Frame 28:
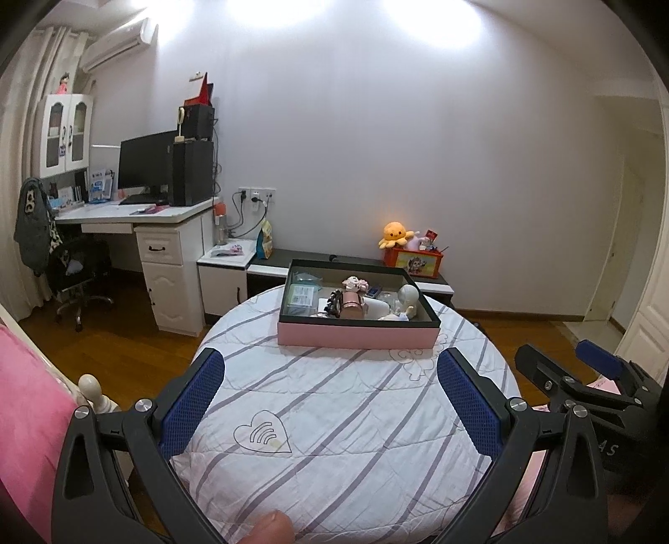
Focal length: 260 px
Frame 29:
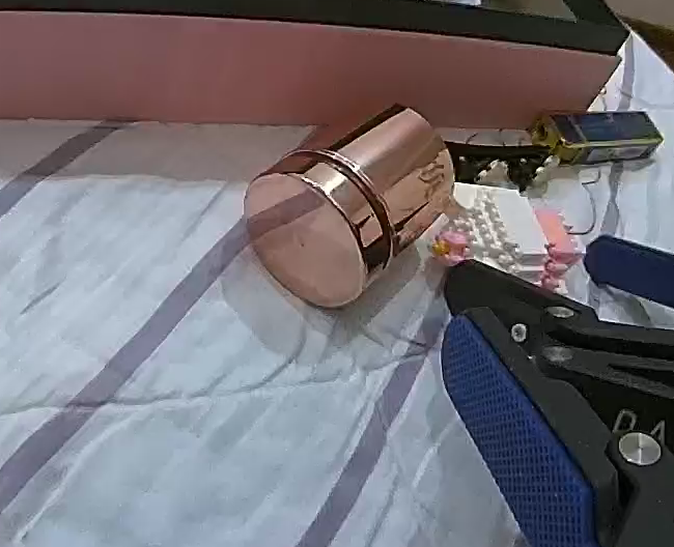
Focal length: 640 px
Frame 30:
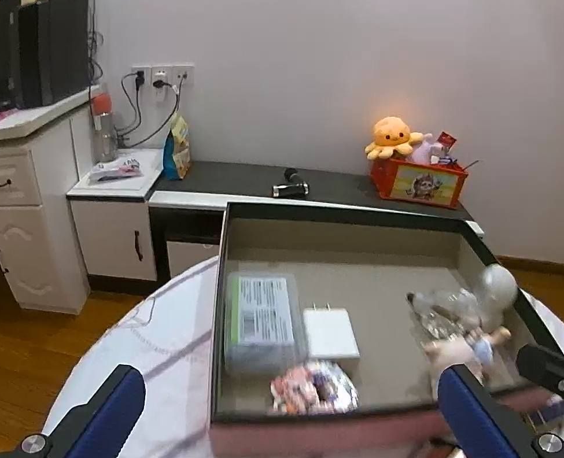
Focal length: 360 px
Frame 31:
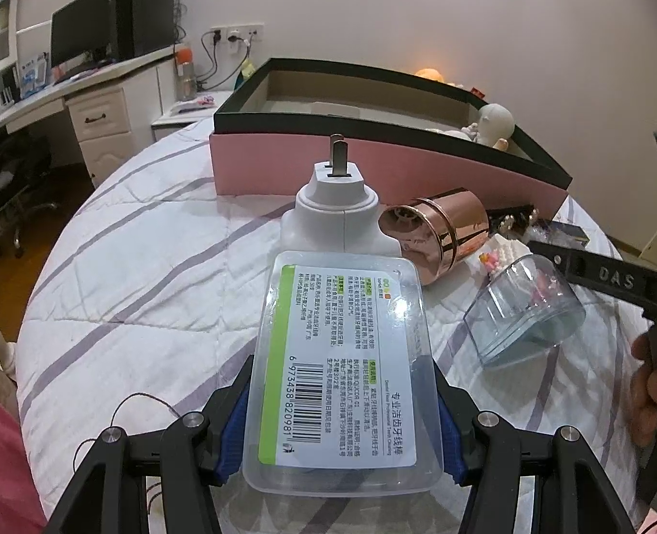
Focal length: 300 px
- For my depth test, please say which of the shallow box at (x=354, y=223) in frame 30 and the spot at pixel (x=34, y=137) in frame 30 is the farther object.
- the spot at pixel (x=34, y=137) in frame 30
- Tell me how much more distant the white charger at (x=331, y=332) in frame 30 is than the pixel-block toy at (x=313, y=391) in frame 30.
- Something like 0.05 m.
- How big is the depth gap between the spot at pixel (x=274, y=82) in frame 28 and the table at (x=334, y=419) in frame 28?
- The gap is 0.95 m.
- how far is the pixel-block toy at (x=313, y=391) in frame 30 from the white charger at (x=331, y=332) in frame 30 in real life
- Looks like 0.06 m.
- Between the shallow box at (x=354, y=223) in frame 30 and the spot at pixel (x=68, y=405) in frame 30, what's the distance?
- About 0.33 m apart.
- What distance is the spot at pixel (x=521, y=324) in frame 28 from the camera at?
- Depth: 1.83 m.
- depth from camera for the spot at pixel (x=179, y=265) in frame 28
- Its depth is about 1.17 m.
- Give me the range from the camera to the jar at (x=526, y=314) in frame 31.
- It's roughly 0.10 m from the lens.
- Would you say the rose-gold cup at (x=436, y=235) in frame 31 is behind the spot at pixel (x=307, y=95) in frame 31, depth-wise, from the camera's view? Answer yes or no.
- No
